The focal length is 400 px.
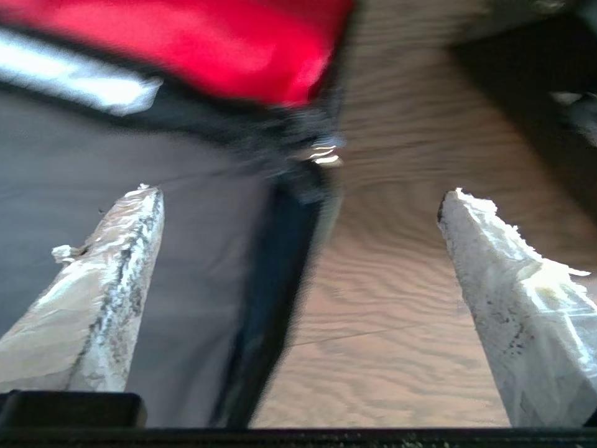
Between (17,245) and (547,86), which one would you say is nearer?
(547,86)

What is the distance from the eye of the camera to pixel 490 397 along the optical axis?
39.7 cm

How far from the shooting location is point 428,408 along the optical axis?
0.40 m

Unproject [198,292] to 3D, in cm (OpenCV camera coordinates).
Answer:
(-8.9, 6.0, 34.6)

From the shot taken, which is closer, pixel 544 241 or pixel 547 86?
pixel 547 86

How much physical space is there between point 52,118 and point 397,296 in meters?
0.32

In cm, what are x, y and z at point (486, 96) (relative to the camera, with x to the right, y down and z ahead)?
(14.1, -9.6, 31.2)

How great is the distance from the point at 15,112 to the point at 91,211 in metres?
0.09

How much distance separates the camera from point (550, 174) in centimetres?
33.1

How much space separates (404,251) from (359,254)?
0.04 meters

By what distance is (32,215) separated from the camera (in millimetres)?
319

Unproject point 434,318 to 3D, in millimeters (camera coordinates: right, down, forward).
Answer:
(120, 84, 366)

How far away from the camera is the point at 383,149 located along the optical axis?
1.050ft

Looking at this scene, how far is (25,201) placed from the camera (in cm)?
31.6

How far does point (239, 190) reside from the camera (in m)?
0.32

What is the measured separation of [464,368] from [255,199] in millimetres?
252

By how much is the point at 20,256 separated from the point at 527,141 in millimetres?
424

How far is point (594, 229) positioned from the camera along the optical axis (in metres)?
0.35

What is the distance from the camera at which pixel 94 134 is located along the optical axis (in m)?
0.30

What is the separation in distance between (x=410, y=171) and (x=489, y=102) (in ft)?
0.25
